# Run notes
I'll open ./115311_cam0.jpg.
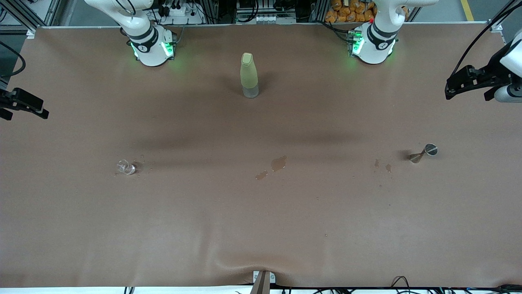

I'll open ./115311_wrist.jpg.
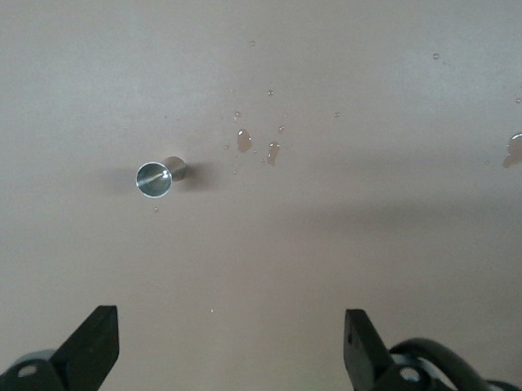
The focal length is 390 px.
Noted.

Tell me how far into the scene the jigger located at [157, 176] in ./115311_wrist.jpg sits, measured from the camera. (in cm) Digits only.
52.9
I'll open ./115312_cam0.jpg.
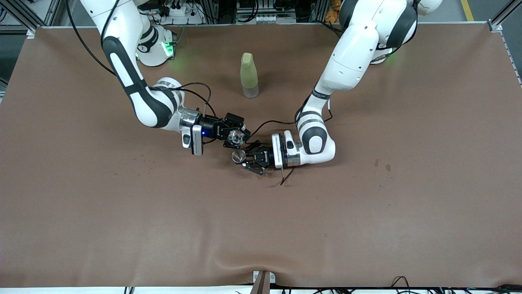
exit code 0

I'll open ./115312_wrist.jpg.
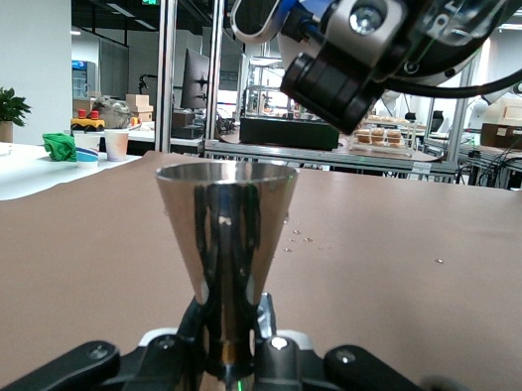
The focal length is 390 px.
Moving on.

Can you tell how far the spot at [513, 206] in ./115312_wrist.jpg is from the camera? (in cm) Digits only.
94.1
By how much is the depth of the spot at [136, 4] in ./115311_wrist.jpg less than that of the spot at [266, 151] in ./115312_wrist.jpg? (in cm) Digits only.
123.2
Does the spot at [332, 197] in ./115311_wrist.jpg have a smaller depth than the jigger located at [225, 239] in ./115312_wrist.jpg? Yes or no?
no
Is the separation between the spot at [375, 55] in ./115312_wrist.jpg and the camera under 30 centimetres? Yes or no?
yes
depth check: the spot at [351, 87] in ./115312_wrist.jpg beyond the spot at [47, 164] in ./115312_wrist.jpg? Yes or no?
no
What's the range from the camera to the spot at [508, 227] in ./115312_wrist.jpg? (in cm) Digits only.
74.4
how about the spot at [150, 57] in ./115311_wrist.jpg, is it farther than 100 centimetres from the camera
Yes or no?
no
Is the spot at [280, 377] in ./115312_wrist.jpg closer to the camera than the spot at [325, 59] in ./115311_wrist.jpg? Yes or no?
yes
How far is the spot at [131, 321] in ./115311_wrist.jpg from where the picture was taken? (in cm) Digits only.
68.0
